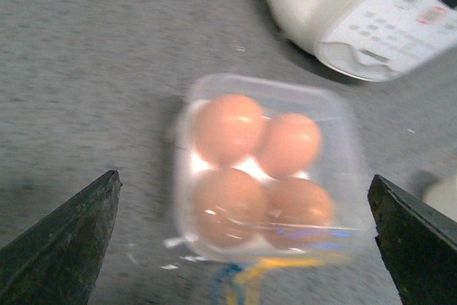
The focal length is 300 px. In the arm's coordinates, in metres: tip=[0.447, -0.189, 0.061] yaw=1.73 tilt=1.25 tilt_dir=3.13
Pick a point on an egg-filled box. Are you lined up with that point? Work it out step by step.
Egg-filled box: at (269, 185)
Where the gripper would land if lowered straight down: (151, 258)
Error right in the picture ≈ 0.046 m
Error up in the picture ≈ 0.033 m
Picture right, in the arm's axes = (cos(yaw), sin(yaw)) = (cos(1.73), sin(1.73)) = (-0.159, 0.987)
Picture up, in the arm's axes = (-sin(yaw), cos(yaw)) = (-0.987, -0.159)
Move = error right × picture right + error up × picture up = 0.046 × (-0.159, 0.987) + 0.033 × (-0.987, -0.159) = (-0.040, 0.040) m
New position = tip + move = (0.447, -0.189) + (-0.040, 0.040) = (0.407, -0.149) m
Length of the move = √((-0.040)² + 0.040²) = 0.057 m
Lined up (within 0.02 m)? 0.057 ≥ 0.02, so no
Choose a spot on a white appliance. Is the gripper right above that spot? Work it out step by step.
White appliance: at (368, 5)
Where the gripper would land if lowered straight down: (151, 258)
Error right in the picture ≈ 0.117 m
Error up in the picture ≈ 0.183 m
Picture right, in the arm's axes = (cos(yaw), sin(yaw)) = (cos(1.73), sin(1.73)) = (-0.159, 0.987)
Picture up, in the arm's axes = (-sin(yaw), cos(yaw)) = (-0.987, -0.159)
Move = error right × picture right + error up × picture up = 0.117 × (-0.159, 0.987) + 0.183 × (-0.987, -0.159) = (-0.199, 0.086) m
New position = tip + move = (0.447, -0.189) + (-0.199, 0.086) = (0.248, -0.103) m
Length of the move = √((-0.199)² + 0.086²) = 0.217 m
Lined up (within 0.02 m)? 0.217 ≥ 0.02, so no
